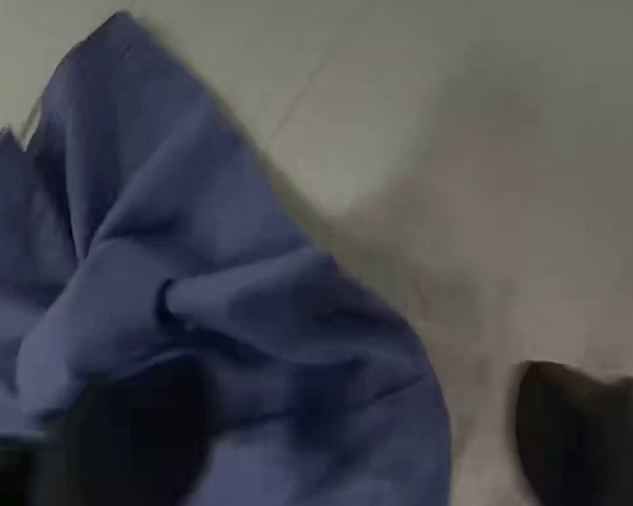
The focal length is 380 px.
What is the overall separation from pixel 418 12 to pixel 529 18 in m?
0.057

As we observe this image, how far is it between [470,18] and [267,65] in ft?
0.308

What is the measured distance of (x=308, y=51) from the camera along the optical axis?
0.460 feet

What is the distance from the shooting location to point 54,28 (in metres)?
0.150

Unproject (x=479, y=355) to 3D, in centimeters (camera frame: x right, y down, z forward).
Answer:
(5.5, 3.7, 12.2)

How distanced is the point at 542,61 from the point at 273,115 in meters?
0.121

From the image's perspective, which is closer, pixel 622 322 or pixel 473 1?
pixel 622 322

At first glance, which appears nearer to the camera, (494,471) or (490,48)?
(494,471)

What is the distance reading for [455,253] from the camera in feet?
0.416

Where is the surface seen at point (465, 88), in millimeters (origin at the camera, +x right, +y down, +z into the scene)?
(59, -65, 135)

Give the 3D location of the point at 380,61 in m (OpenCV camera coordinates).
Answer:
(0.024, -0.076, 0.138)

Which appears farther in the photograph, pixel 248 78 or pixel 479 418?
pixel 248 78

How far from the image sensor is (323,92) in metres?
0.137

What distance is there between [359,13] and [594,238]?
137 millimetres

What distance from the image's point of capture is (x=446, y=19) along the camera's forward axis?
5.52 inches

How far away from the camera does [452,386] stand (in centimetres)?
12.1

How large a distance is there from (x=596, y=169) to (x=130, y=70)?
208mm

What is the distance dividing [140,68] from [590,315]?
21.2 cm

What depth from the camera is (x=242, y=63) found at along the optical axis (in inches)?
5.55

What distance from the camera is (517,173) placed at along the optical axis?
129mm

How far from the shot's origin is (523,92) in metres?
0.134
